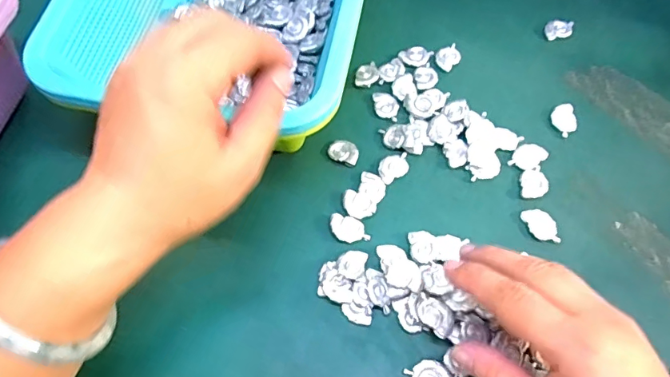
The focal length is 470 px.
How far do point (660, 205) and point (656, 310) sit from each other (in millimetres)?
77

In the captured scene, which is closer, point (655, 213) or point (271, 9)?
point (655, 213)

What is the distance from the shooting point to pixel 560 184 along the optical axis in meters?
0.34

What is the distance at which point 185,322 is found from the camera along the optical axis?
295 mm

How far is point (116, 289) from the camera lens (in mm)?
205

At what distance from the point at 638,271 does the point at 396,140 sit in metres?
0.18

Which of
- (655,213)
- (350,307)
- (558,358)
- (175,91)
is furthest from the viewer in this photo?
(655,213)

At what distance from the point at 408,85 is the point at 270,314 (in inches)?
8.03

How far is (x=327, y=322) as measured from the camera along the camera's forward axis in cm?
29.4

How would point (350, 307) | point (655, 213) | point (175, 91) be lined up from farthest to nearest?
point (655, 213), point (350, 307), point (175, 91)

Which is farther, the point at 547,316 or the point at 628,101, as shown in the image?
the point at 628,101

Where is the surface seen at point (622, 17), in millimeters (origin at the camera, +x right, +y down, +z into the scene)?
(253, -151, 412)

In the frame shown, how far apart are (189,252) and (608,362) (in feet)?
0.78

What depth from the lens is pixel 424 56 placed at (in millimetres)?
387

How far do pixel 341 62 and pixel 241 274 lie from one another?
15.0cm

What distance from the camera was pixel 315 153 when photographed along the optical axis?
347 millimetres

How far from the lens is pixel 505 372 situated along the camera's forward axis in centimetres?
23.3

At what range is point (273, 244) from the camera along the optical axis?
0.31 meters

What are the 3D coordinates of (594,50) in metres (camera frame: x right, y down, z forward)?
(0.217, -0.116, 0.392)

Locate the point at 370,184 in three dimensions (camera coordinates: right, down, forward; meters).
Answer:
(0.025, -0.003, 0.335)

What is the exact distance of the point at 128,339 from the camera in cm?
28.8

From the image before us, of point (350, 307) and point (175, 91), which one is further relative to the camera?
point (350, 307)

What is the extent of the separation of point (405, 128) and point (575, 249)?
143 millimetres
